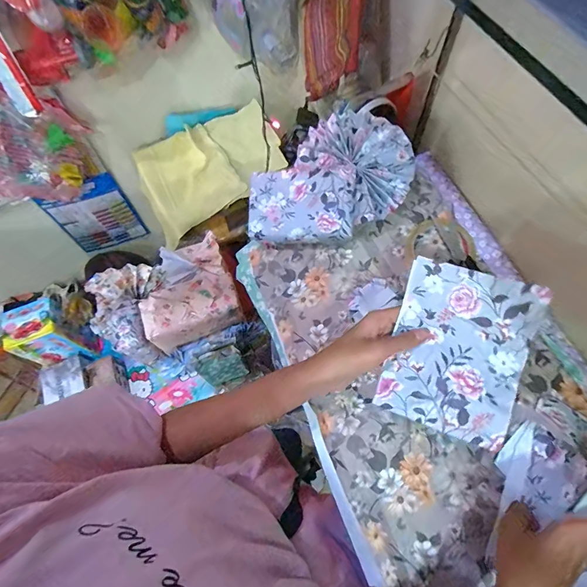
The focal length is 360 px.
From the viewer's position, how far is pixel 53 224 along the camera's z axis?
1171 millimetres

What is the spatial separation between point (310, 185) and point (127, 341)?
0.52 m

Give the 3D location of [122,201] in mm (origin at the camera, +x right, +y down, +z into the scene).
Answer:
(-576, -309, 1220)

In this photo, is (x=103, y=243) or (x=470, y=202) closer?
(x=470, y=202)

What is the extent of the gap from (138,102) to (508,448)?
41.97 inches

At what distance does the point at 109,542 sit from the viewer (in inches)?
8.65

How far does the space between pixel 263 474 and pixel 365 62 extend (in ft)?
2.10

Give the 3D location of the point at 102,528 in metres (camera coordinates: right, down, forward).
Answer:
(-0.119, 0.146, 0.225)

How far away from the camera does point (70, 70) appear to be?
2.449ft

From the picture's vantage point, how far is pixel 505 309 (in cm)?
34.1

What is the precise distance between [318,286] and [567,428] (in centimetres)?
33.5

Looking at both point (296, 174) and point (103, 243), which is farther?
point (103, 243)

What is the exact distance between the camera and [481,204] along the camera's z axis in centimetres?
53.8

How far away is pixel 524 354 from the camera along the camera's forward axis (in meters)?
0.33

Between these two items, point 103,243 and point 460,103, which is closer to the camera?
point 460,103

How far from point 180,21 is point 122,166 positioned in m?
0.49

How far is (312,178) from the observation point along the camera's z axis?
51.7 cm

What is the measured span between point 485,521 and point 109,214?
130.2 cm

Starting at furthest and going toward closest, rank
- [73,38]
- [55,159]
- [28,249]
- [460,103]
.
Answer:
[28,249] > [55,159] > [73,38] > [460,103]

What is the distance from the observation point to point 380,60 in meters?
0.60

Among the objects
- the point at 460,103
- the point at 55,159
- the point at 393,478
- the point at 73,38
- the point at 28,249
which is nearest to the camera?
the point at 393,478

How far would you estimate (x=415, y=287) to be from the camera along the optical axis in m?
0.37

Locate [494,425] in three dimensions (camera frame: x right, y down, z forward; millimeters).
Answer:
(178, 116, 320)
